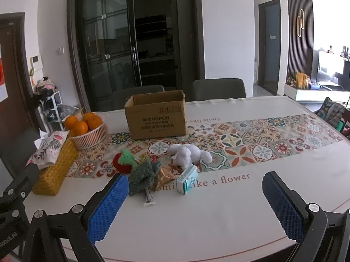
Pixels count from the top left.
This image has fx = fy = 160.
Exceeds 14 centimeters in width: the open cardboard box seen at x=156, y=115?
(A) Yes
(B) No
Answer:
A
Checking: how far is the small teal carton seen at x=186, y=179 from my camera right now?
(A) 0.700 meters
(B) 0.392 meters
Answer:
B
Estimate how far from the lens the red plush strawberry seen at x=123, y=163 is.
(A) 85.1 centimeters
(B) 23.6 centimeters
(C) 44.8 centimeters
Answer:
C
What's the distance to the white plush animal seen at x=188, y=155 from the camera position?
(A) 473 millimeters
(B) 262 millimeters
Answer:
A
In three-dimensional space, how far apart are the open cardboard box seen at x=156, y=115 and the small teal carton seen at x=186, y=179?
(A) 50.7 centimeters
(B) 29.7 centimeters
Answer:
B
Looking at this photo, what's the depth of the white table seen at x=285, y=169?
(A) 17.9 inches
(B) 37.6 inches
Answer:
A
